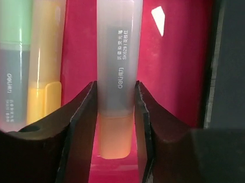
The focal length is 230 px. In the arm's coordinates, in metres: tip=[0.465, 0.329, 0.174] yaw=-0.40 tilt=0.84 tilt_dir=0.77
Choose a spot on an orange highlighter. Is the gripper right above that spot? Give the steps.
Orange highlighter: at (118, 51)
Going straight down, the gripper lands at: (116, 86)
Error right in the picture ≈ -0.007 m
Error up in the picture ≈ 0.025 m
Picture right, in the arm's axes = (cos(yaw), sin(yaw)) = (cos(-0.40), sin(-0.40)) = (0.921, -0.389)
Picture up, in the arm's axes = (-sin(yaw), cos(yaw)) = (0.389, 0.921)
Move = error right × picture right + error up × picture up = -0.007 × (0.921, -0.389) + 0.025 × (0.389, 0.921) = (0.003, 0.026) m
Target = tip + move = (0.465, 0.329) + (0.003, 0.026) = (0.468, 0.355) m
Distance to move = √(0.003² + 0.026²) = 0.026 m
Lined up (within 0.02 m)? 0.026 ≥ 0.02, so no
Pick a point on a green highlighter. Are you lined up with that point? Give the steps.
Green highlighter: at (14, 45)
Going straight down, the gripper lands at: (116, 86)
Error right in the picture ≈ -0.061 m
Error up in the picture ≈ 0.026 m
Picture right, in the arm's axes = (cos(yaw), sin(yaw)) = (cos(-0.40), sin(-0.40)) = (0.921, -0.389)
Picture up, in the arm's axes = (-sin(yaw), cos(yaw)) = (0.389, 0.921)
Move = error right × picture right + error up × picture up = -0.061 × (0.921, -0.389) + 0.026 × (0.389, 0.921) = (-0.046, 0.048) m
Target = tip + move = (0.465, 0.329) + (-0.046, 0.048) = (0.419, 0.377) m
Distance to move = √((-0.046)² + 0.048²) = 0.066 m
Lined up (within 0.02 m)? 0.066 ≥ 0.02, so no
